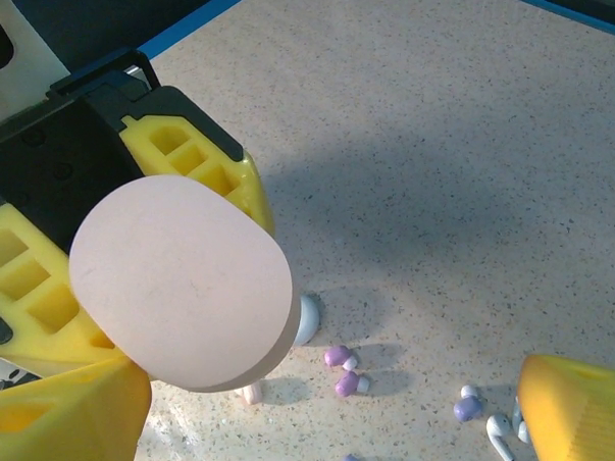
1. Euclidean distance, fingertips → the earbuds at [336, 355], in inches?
9.9
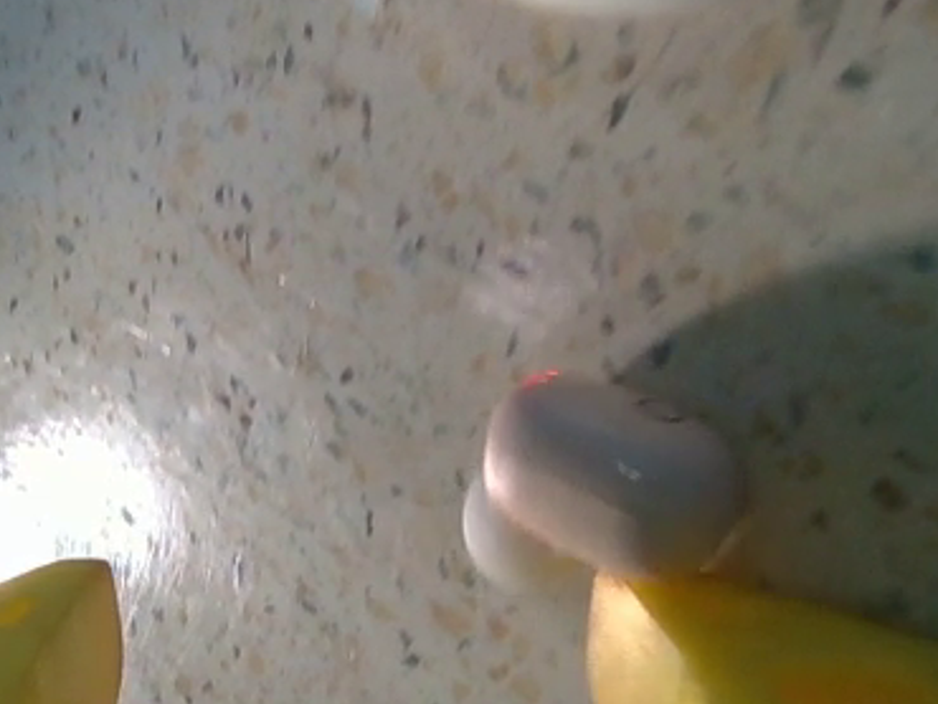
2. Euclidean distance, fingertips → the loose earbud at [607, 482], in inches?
1.1
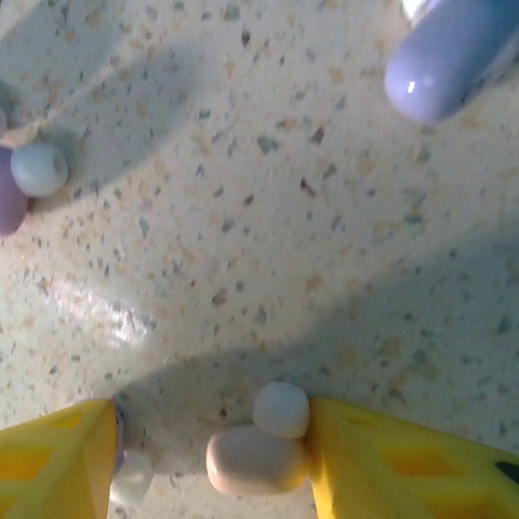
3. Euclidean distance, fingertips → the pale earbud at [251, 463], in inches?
0.5
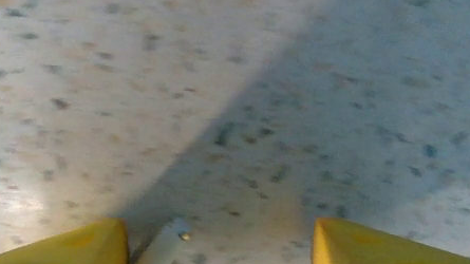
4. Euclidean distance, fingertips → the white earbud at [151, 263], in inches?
0.7
